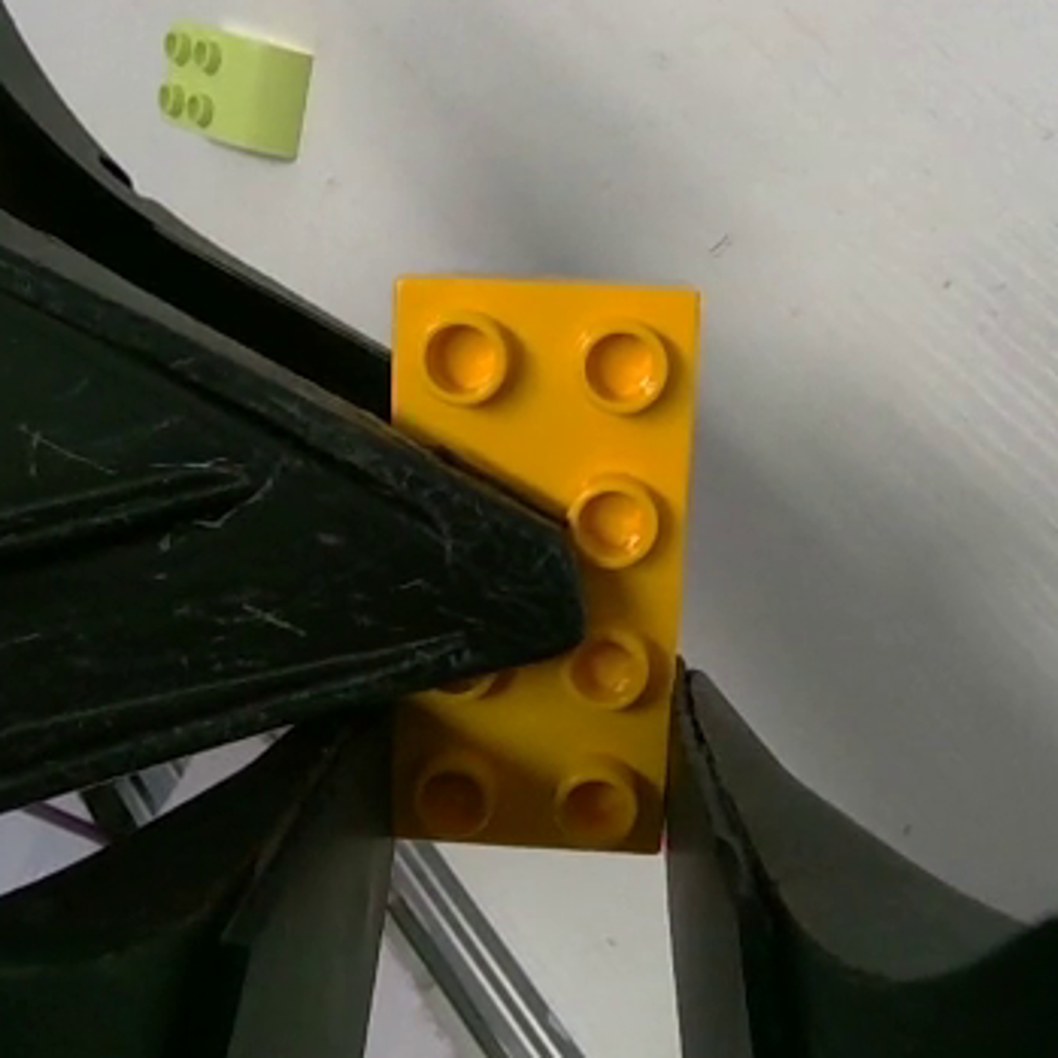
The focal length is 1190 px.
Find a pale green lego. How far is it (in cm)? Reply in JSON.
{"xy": [237, 89], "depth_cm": 36.2}
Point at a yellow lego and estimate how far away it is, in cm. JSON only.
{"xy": [556, 386], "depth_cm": 12.4}
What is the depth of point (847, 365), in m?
0.270
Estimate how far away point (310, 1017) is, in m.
0.095
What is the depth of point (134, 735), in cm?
11.5
